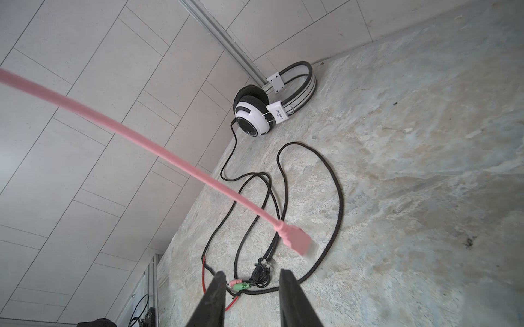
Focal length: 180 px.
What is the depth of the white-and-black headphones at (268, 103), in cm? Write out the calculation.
Actual span ≈ 19.5 cm
Edge pixels: (236, 119), (315, 81)
Span in pixels = √((315 − 236)² + (119 − 81)²) = 88 px
Distance = focal length × actual span ÷ span in pixels = 180 × 19.5 ÷ 88 = 39.9 cm
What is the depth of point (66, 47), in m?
0.478
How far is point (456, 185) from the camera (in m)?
0.170
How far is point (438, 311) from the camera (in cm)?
14.4
